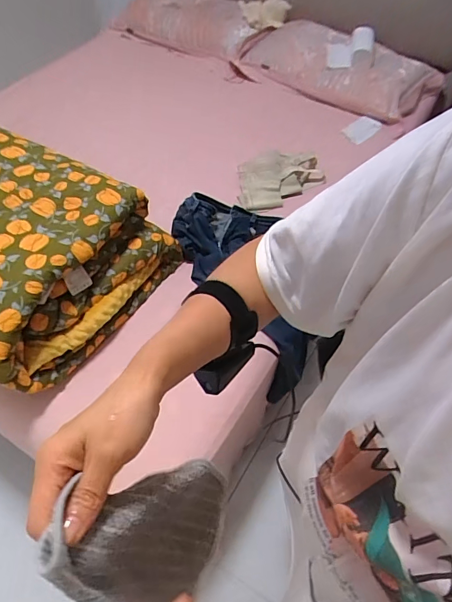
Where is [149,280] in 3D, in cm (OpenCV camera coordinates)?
(-19.7, -5.3, 105.5)

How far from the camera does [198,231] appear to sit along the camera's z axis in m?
1.056

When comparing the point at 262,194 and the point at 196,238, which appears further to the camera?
the point at 262,194

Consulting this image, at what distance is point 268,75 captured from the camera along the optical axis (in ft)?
5.443

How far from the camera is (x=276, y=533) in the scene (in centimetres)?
117.8

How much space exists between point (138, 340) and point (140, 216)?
305mm

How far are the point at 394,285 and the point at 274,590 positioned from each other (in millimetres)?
1157

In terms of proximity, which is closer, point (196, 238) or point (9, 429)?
point (9, 429)

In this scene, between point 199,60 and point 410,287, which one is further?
point 199,60

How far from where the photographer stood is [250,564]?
44.21 inches

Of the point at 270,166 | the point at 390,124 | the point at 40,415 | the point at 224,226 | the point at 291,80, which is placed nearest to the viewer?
the point at 40,415

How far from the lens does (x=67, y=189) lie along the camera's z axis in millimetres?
933

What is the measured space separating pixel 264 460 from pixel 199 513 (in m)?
0.903

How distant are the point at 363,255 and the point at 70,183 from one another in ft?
2.745

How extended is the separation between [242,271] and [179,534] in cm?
24.9

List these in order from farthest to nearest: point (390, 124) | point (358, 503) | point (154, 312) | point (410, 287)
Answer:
point (390, 124), point (154, 312), point (358, 503), point (410, 287)

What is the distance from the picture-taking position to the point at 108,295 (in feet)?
3.168

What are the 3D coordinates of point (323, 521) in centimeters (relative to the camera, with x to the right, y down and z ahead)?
(9.8, 22.3, 40.3)

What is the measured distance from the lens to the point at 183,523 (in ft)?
1.230

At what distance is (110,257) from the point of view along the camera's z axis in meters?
0.965

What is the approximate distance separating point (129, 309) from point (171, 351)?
0.735m

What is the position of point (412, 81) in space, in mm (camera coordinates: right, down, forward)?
(692, -813, 1514)

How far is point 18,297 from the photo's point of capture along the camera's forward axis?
2.526 ft
